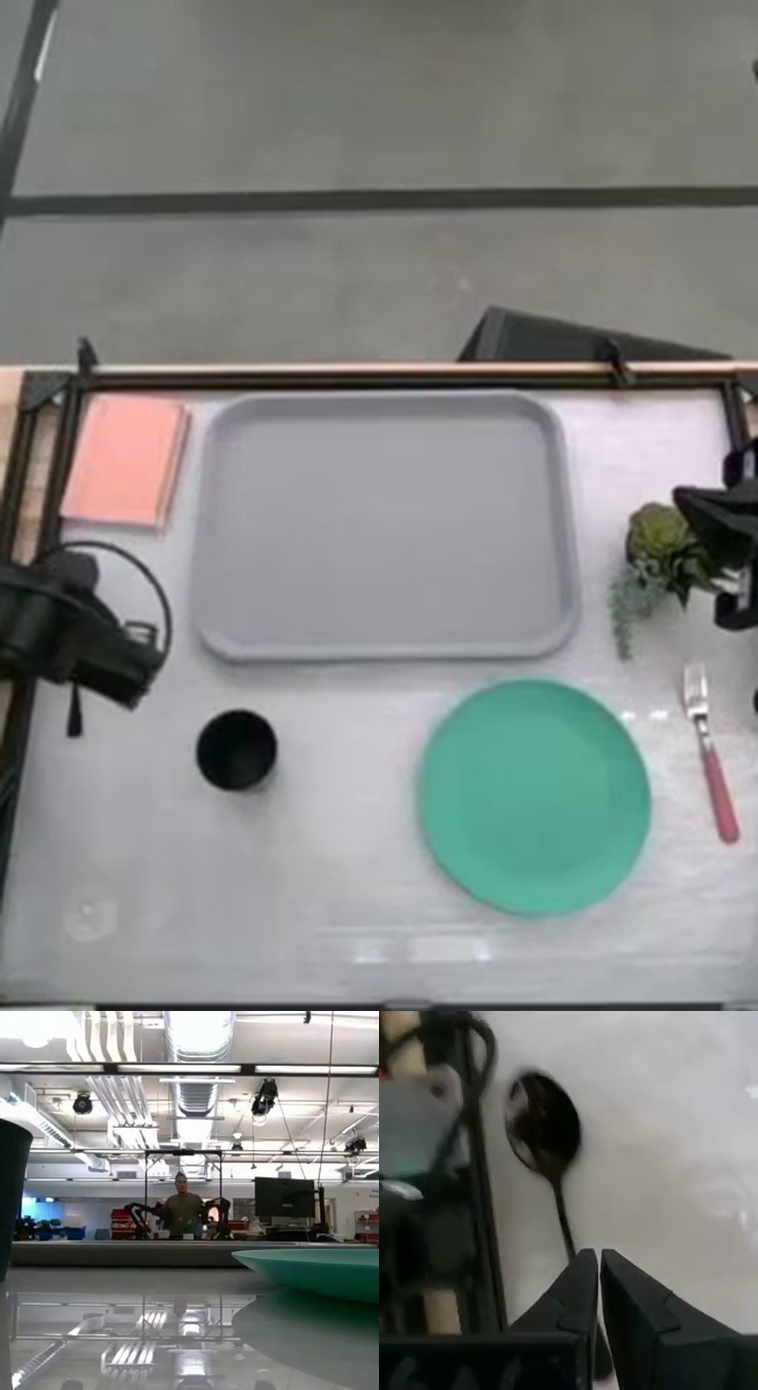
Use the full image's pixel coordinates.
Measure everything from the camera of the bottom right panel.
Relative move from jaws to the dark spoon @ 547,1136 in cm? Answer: 2.3 cm to the left; 2.3 cm up; 11.2 cm forward
